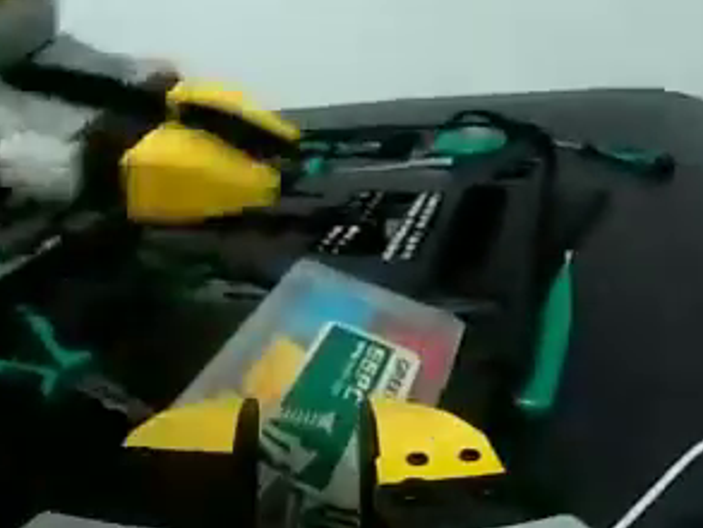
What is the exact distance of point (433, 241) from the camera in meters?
0.258

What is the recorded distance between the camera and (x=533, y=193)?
27.2cm

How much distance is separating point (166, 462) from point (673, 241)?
11.34 inches

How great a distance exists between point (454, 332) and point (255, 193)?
9.6cm

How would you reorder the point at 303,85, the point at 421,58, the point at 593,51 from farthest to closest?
the point at 303,85
the point at 421,58
the point at 593,51

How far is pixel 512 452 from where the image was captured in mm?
164

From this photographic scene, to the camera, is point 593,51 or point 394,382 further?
point 593,51

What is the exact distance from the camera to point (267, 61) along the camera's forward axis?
0.735m

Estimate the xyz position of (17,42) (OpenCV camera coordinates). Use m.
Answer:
(-0.143, -0.090, 0.168)

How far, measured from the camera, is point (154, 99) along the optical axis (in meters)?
0.200

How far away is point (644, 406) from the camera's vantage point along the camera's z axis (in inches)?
6.71

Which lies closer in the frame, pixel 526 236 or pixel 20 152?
pixel 20 152

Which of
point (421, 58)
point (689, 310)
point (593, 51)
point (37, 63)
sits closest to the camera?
point (37, 63)

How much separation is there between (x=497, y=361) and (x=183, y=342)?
131 mm

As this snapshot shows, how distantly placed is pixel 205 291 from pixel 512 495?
0.657ft

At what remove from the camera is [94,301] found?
0.251 meters

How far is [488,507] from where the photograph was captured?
0.074 metres

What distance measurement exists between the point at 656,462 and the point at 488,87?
1.864 feet

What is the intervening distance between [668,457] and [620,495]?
0.084 ft

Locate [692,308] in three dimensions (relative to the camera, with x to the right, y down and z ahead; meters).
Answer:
(0.166, 0.030, 0.209)

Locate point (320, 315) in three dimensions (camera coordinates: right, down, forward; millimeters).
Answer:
(-12, 20, 195)

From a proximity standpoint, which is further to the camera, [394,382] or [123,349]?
[123,349]

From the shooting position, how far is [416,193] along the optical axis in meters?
0.313
